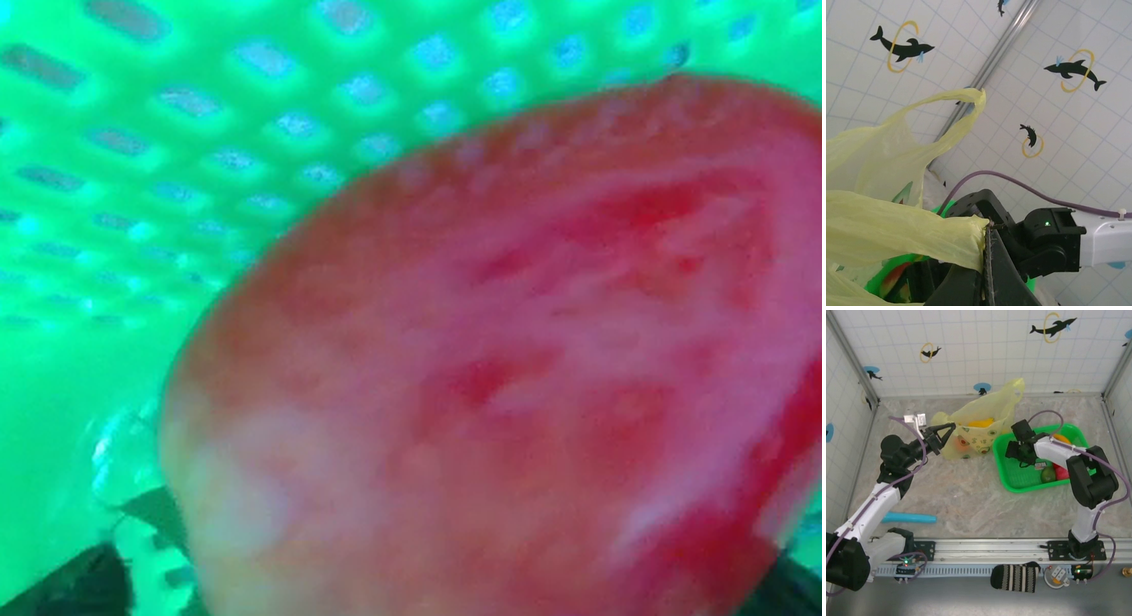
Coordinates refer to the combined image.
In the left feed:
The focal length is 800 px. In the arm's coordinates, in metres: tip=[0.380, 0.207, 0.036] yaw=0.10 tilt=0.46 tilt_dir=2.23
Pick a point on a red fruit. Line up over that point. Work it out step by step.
Red fruit: at (525, 418)
Going straight down, the gripper lands at: (426, 588)
Error right in the image: about 0.015 m
Error up in the image: about 0.026 m
Image right, in the arm's axes = (cos(yaw), sin(yaw)) = (cos(0.10), sin(0.10)) = (0.995, 0.100)
Image up, in the arm's axes = (-sin(yaw), cos(yaw)) = (-0.100, 0.995)
Move = error right * image right + error up * image up = 0.015 * (0.995, 0.100) + 0.026 * (-0.100, 0.995) = (0.012, 0.027) m
Target = tip + move = (0.380, 0.207) + (0.012, 0.027) = (0.392, 0.234) m
Distance to move = sqrt(0.012^2 + 0.027^2) = 0.030 m
Lined up before the move (within 0.02 m)? 0.030 >= 0.02, so no
